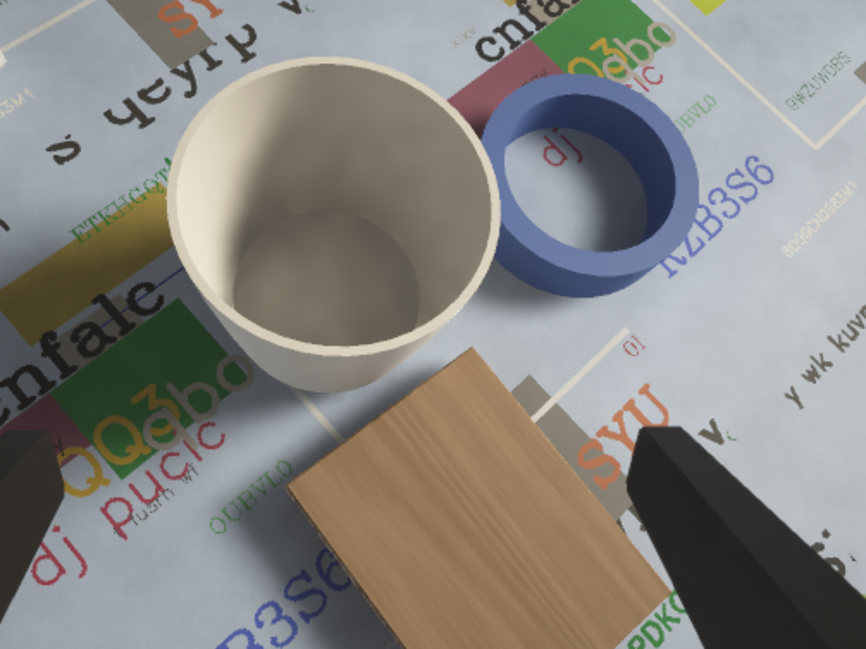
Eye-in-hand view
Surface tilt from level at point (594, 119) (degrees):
90
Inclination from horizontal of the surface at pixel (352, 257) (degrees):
0
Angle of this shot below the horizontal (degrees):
68
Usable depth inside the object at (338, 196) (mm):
78
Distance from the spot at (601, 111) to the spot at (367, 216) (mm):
119
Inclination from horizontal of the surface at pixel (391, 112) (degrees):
85
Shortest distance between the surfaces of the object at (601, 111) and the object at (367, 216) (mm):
30
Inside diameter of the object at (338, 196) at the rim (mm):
94
